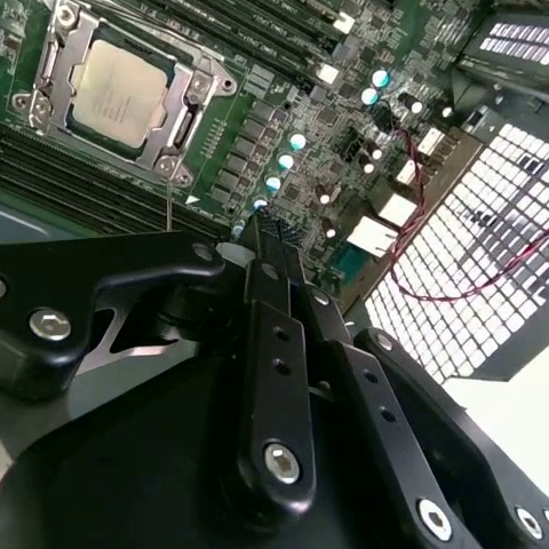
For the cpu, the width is 5 cm.
